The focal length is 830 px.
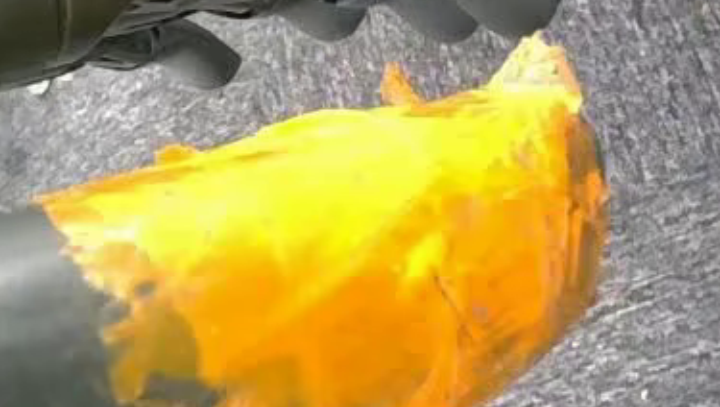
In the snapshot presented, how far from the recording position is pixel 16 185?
106.0 cm

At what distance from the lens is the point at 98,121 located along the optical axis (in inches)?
39.37

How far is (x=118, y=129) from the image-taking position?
0.972 m

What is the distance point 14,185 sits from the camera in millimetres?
1064

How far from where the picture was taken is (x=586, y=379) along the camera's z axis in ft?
1.945

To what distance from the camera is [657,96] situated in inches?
24.27

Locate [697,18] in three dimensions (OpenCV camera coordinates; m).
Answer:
(0.243, -0.133, 0.610)

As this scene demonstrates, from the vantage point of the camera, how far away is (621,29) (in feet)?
2.116

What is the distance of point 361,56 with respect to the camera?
789mm

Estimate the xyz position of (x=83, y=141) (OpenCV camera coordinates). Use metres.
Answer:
(-0.338, -0.076, 1.005)

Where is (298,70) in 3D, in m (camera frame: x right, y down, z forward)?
(-0.063, -0.133, 0.835)

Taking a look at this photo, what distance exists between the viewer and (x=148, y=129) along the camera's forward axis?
3.090ft
